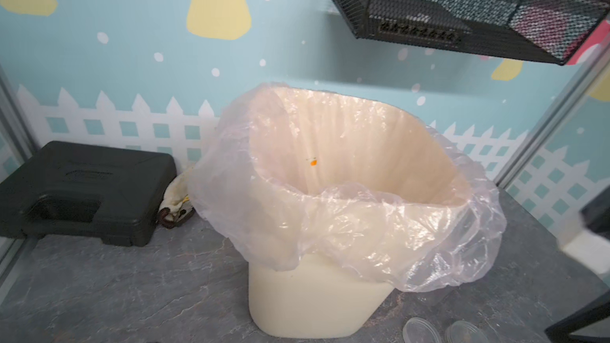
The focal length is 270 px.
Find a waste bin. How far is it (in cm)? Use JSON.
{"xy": [354, 207], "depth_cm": 18.4}
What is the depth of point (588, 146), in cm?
64.5
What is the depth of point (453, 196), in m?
0.229
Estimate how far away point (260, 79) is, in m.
0.522
